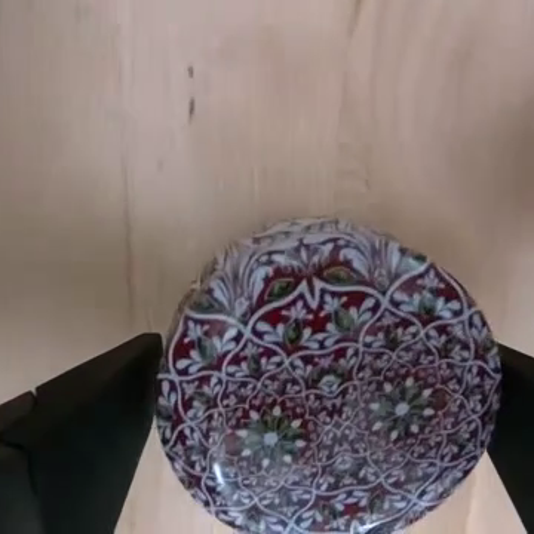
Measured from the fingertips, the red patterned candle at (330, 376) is 0.024m away.
